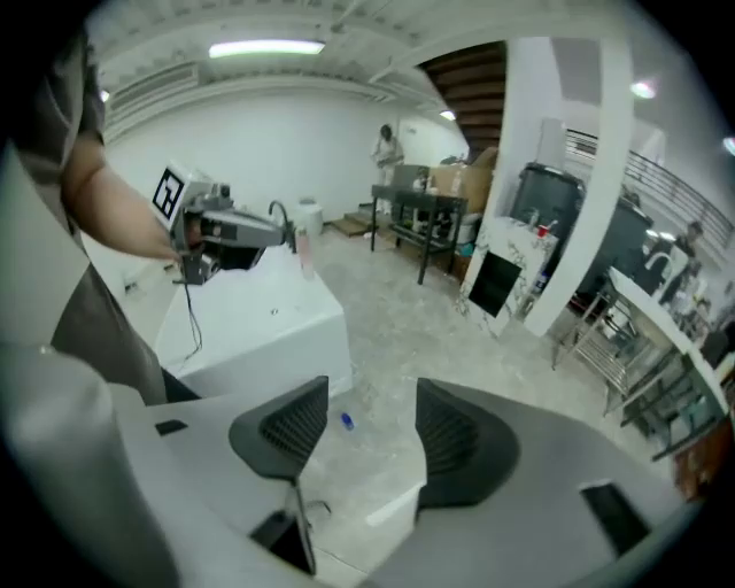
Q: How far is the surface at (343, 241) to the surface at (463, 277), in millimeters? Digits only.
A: 1788
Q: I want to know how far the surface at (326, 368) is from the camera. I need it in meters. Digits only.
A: 0.69
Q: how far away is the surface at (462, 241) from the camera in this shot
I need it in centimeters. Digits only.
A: 188
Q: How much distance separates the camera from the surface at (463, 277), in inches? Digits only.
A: 67
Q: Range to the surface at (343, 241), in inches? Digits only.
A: 103
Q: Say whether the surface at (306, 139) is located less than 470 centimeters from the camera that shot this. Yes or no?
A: yes
